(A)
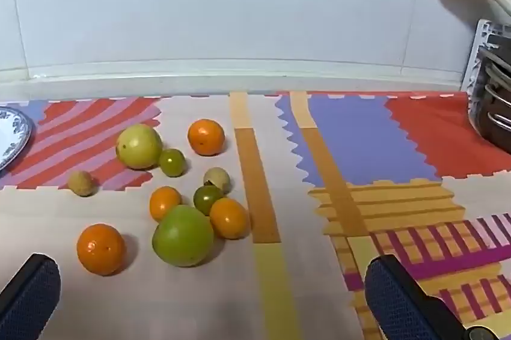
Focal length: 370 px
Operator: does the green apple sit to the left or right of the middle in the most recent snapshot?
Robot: left
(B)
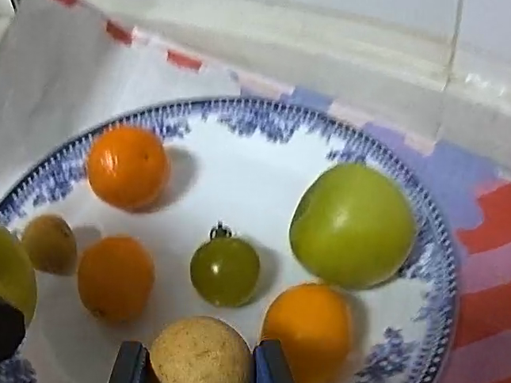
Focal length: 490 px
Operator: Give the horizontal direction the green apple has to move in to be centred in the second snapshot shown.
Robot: left
